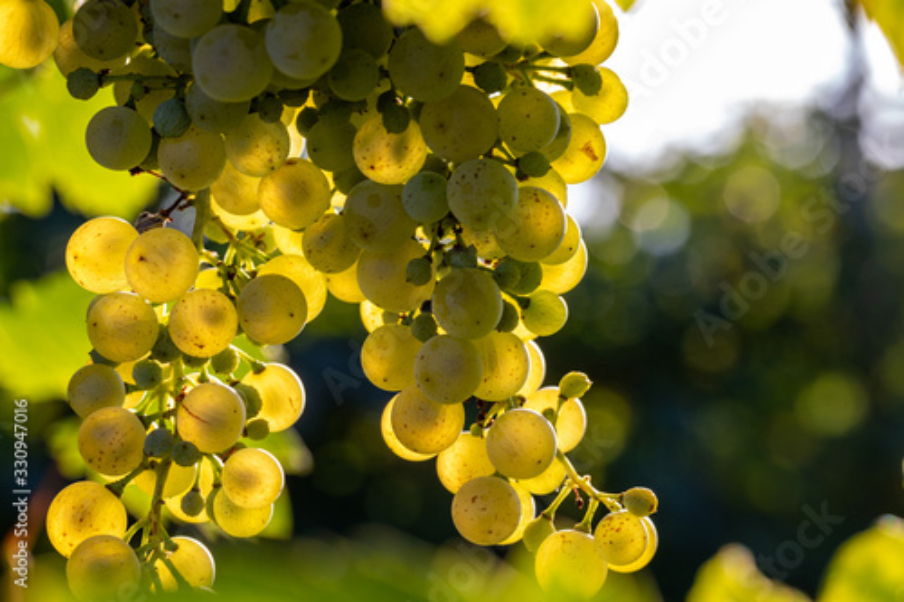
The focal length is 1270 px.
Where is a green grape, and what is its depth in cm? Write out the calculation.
Location: (460, 125)
Edge pixels: (422, 134), (496, 116)
Size in the image = sqrt((496 - 422)^2 + (134 - 116)^2) = 76 px
True size ≈ 1.4 cm
Distance from the camera = focal length * true size / size in the image = 1270 * 1.4 / 76 = 23.4 cm
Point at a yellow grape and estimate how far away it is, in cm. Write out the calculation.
Location: (84, 516)
Edge pixels: (47, 530), (120, 501)
Size in the image = sqrt((120 - 47)^2 + (530 - 501)^2) = 79 px
True size ≈ 1.4 cm
Distance from the camera = focal length * true size / size in the image = 1270 * 1.4 / 79 = 22.5 cm
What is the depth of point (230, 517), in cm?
24.9
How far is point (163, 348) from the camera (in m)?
0.245
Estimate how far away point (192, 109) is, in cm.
22.4
